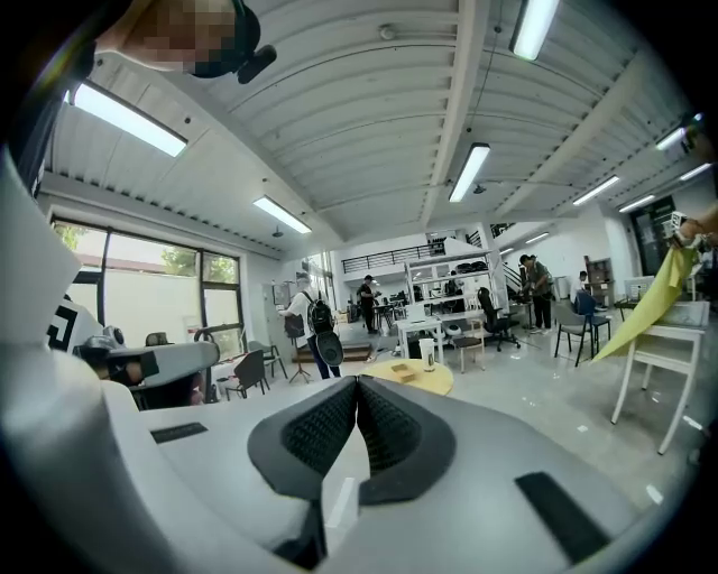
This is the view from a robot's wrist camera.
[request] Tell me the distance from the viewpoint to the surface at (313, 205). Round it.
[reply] About 2.4 m
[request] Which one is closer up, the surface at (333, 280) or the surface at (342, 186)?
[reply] The surface at (342, 186)
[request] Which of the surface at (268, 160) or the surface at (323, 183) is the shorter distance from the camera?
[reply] The surface at (268, 160)
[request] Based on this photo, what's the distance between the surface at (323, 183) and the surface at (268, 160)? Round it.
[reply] About 0.9 m
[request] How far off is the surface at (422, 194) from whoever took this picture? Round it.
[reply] About 2.6 m
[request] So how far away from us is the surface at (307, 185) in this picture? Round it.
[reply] About 2.1 m
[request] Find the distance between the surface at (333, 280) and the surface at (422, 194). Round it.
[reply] About 3.9 m
